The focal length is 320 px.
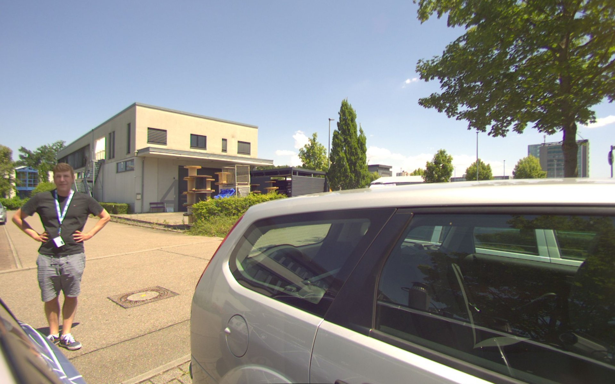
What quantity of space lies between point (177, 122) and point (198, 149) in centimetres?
296

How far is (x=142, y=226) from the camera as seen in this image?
17.0m

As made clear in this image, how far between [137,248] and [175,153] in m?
18.4

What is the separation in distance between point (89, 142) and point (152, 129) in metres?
18.2

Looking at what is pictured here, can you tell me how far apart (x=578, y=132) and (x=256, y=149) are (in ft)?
99.5

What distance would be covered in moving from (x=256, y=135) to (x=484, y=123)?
90.1ft

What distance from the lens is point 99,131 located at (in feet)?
118

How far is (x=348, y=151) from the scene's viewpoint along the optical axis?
26578mm

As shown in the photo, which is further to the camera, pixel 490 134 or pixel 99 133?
pixel 99 133

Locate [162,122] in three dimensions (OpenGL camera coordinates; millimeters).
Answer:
(-12444, 5922, -28328)

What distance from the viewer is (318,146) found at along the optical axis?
118 feet

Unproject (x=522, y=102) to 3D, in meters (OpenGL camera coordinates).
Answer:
(5.52, 2.17, -8.03)

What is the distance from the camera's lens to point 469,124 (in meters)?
9.91

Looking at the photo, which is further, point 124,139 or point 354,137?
point 124,139

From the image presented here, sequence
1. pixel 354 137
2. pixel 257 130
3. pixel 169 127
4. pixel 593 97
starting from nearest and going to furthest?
pixel 593 97
pixel 354 137
pixel 169 127
pixel 257 130

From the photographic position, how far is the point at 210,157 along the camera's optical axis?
2820 centimetres

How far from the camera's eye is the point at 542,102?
324 inches

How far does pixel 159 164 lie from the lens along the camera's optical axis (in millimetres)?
28164

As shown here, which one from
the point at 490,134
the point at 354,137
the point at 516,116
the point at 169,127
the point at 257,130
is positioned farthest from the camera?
the point at 257,130

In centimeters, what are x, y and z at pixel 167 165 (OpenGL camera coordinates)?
(-1213, 224, -2860)

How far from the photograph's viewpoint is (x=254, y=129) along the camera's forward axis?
3519 cm

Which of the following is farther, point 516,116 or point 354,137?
point 354,137

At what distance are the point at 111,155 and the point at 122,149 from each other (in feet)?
13.0
